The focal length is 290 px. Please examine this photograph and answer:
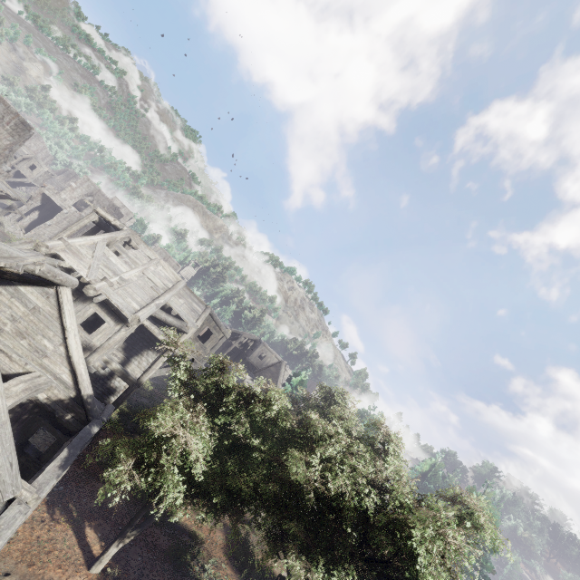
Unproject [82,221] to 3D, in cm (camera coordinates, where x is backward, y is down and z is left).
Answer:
(-1783, -421, 1273)

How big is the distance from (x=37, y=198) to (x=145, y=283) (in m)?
35.0

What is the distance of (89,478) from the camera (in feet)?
41.8

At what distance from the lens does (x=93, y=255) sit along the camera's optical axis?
562 inches

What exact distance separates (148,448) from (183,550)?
689 cm

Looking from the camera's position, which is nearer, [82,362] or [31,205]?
[82,362]

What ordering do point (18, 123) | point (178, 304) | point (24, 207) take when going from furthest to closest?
1. point (24, 207)
2. point (18, 123)
3. point (178, 304)

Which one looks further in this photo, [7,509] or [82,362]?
[82,362]

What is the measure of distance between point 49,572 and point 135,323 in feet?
27.7

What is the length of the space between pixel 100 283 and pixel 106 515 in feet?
31.1

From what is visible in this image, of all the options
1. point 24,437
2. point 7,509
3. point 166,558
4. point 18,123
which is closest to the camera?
point 7,509

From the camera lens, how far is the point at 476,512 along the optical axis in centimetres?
743

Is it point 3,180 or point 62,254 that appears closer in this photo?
point 62,254

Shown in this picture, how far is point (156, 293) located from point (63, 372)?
684 cm

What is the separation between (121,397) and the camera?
16.0 metres

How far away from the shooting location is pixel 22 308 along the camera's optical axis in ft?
32.8

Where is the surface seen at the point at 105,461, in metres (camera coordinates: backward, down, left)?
(-14.25, 8.44, 9.06)

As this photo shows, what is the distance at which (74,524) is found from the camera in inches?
401

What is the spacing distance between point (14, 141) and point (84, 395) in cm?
2532

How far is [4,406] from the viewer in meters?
6.09

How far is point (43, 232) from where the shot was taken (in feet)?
128

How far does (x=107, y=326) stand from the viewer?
1382 cm

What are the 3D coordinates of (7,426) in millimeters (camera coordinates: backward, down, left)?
(-6066, 2853, 5905)
